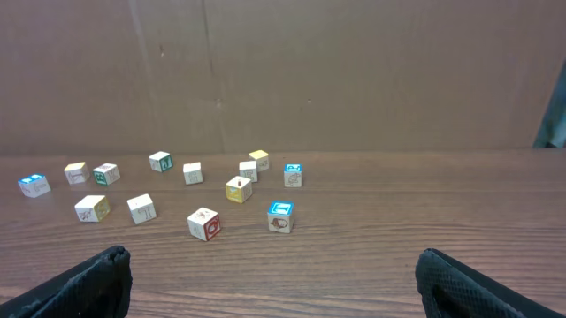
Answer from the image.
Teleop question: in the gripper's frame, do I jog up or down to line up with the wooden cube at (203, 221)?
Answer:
down
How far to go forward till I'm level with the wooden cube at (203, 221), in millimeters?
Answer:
236 mm
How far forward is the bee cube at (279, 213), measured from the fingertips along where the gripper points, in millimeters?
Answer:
247 mm
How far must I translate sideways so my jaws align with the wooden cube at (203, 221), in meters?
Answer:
0.10 m left
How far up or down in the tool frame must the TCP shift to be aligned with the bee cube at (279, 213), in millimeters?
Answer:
155 mm down
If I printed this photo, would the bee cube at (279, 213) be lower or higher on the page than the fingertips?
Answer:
higher
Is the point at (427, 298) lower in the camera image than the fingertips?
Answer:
yes
